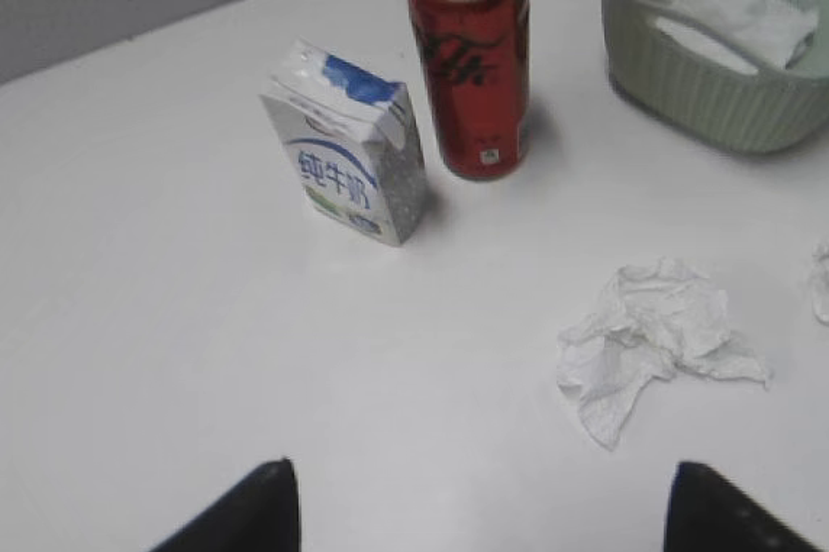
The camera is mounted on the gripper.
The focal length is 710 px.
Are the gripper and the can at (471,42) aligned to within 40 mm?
No.
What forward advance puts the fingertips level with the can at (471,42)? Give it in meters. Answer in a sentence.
Along the gripper's pointing direction, the can at (471,42) lies ahead of the fingertips by 0.248 m.
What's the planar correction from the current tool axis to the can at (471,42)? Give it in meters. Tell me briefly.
Go 0.002 m to the left and 0.080 m up.
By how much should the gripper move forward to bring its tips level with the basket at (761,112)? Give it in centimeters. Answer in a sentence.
Ignoring sideways offset, the basket at (761,112) is ahead of the fingertips along the gripper's pointing direction by 28.4 cm.
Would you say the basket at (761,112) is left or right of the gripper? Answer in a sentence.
For alignment with the basket at (761,112), the direction of travel is right.
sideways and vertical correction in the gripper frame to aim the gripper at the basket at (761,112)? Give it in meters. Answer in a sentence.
Move the gripper 0.147 m to the right and 0.047 m up.
